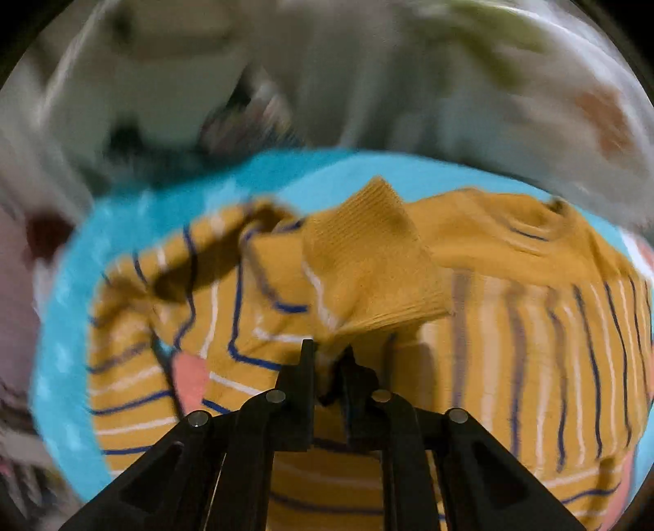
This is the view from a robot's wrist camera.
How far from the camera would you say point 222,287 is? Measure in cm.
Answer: approximately 15.5cm
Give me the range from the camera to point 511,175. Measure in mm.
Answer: approximately 170mm
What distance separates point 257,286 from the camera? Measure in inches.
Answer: approximately 5.7in
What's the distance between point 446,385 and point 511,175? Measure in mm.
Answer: approximately 195mm
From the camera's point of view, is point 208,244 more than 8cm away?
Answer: yes
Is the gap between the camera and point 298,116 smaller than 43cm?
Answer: yes
